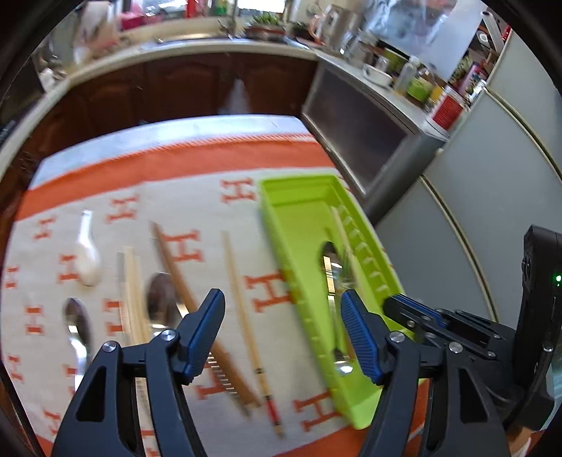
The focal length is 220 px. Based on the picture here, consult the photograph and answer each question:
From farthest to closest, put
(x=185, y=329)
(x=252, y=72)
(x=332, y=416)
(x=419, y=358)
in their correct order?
(x=252, y=72) → (x=332, y=416) → (x=185, y=329) → (x=419, y=358)

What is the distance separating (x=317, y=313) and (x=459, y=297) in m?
0.477

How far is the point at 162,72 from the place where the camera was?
0.561 metres

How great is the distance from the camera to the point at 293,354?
0.205m

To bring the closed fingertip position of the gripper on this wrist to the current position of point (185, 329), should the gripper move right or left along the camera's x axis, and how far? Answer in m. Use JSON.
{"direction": "left", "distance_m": 0.040}

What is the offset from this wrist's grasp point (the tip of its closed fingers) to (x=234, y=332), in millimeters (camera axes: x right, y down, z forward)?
(-47, 62, 74)

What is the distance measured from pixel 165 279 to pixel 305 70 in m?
1.014

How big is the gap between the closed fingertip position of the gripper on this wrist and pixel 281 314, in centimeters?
10.7

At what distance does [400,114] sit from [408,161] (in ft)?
0.466

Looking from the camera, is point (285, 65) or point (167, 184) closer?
point (167, 184)

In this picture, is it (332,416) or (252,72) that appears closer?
(332,416)

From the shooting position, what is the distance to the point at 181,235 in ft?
0.811

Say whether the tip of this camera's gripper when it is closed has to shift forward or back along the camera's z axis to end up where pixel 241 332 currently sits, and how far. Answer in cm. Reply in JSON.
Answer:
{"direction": "forward", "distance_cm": 7.7}

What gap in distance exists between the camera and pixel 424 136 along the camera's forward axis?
434 mm

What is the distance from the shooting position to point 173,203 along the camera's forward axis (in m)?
0.267

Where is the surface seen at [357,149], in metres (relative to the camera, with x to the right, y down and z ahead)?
(0.274, -0.316, 0.683)

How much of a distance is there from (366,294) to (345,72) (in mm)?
755

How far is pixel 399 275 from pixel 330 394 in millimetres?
558

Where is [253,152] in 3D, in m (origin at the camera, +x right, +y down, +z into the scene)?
(-0.046, -0.151, 0.355)

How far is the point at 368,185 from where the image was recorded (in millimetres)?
673

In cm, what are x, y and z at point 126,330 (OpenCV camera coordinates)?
(-16.6, 9.9, 17.4)

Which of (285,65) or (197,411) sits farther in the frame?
(285,65)

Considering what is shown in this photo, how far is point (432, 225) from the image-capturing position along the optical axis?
0.485m

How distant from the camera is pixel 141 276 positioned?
20.9 cm

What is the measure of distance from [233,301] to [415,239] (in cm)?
56.0

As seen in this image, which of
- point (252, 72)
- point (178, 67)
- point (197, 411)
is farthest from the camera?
point (252, 72)

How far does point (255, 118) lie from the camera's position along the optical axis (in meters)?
0.428
